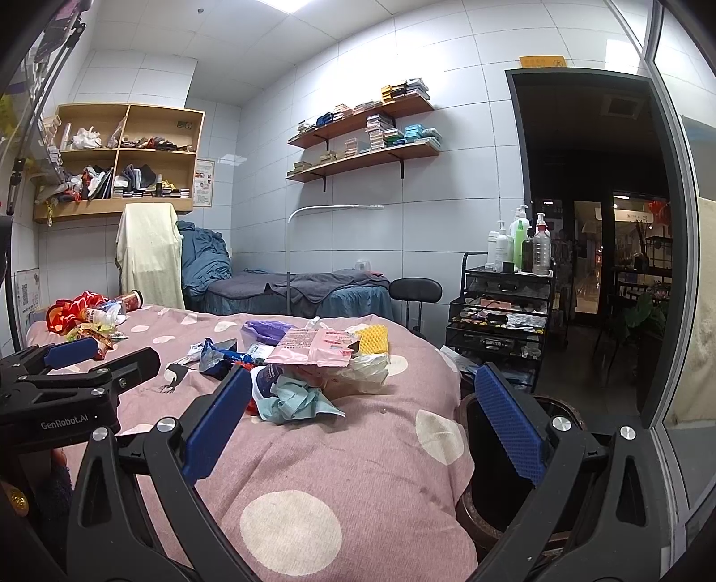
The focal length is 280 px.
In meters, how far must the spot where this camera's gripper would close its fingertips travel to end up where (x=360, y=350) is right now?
0.328

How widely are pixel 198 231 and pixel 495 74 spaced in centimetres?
294.3

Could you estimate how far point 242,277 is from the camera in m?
2.099

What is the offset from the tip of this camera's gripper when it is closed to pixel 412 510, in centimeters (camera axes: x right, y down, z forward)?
(3.7, 13.4, 3.0)

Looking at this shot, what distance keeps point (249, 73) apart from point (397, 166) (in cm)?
226.6

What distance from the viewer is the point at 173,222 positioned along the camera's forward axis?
1.572 m

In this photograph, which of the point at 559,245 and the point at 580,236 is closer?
the point at 559,245

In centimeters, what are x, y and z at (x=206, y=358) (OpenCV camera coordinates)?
(-25.0, 10.9, 38.0)

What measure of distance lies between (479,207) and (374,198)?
2.342 feet

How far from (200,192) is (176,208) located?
1202 millimetres

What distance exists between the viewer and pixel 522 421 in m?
0.072

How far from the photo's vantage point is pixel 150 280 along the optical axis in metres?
1.382

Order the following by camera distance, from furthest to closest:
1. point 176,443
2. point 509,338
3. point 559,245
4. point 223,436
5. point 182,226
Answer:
point 559,245
point 182,226
point 509,338
point 223,436
point 176,443

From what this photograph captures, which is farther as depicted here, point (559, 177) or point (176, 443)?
point (559, 177)

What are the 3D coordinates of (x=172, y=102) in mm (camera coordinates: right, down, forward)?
(-1767, -1733, 1632)

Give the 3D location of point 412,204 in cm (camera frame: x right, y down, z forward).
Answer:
(30.0, -51.7, 161.0)

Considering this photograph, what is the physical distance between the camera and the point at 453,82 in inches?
51.20

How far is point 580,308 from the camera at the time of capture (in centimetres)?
313.4

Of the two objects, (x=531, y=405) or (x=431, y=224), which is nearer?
(x=531, y=405)

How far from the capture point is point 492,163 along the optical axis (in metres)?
1.272

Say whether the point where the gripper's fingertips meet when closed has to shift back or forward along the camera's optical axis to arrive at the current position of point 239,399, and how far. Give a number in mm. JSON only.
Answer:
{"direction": "back", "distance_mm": 30}

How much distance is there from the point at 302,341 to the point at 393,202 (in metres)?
1.525

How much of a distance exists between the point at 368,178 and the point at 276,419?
1771 millimetres

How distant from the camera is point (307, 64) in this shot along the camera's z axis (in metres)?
2.075

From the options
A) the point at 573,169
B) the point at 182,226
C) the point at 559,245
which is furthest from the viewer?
the point at 573,169

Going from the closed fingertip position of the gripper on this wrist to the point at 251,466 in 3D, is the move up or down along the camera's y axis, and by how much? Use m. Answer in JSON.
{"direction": "down", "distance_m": 0.107}

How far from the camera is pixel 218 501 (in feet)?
0.440
